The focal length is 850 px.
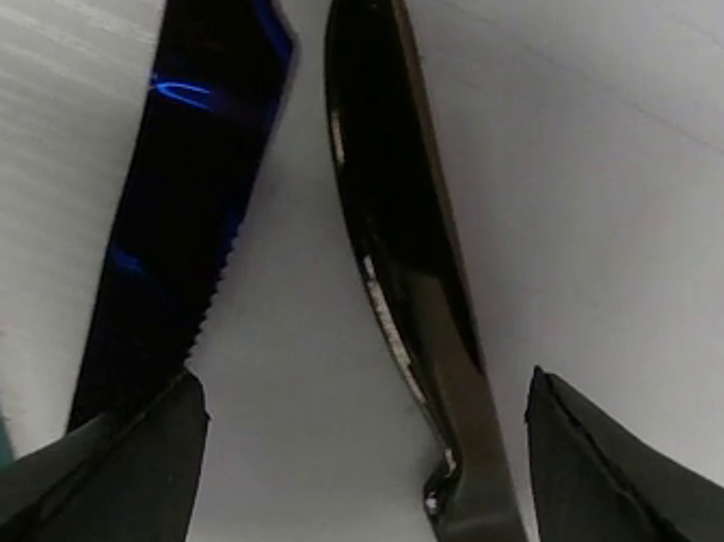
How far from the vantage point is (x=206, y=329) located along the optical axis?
0.152m

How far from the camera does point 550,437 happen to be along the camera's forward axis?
12.4 cm

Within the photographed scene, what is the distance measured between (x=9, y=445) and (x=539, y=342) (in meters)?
0.104

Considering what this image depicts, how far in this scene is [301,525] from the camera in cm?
18.0

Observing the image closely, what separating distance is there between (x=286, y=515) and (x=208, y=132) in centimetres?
8.7

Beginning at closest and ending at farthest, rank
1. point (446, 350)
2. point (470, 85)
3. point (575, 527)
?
point (575, 527), point (470, 85), point (446, 350)

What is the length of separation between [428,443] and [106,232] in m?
0.073

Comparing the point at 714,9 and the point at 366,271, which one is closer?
the point at 714,9

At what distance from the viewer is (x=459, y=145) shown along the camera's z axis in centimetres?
13.3

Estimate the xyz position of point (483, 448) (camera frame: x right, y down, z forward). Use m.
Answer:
(0.023, 0.034, 0.162)

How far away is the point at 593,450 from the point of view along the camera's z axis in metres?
0.102

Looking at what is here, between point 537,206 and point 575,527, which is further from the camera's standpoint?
point 537,206

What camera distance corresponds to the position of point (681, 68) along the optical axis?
0.126 metres

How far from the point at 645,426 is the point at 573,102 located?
0.235ft

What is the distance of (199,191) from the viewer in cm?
13.6

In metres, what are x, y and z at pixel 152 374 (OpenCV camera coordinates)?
(-0.038, 0.019, 0.156)

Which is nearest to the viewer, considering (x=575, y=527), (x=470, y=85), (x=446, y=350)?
(x=575, y=527)

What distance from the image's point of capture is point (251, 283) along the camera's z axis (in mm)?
146

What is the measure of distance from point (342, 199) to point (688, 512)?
74mm

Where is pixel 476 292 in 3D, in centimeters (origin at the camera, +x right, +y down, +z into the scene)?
(2.0, 0.4, 14.7)

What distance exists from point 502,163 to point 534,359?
41 millimetres

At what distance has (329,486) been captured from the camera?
0.571ft
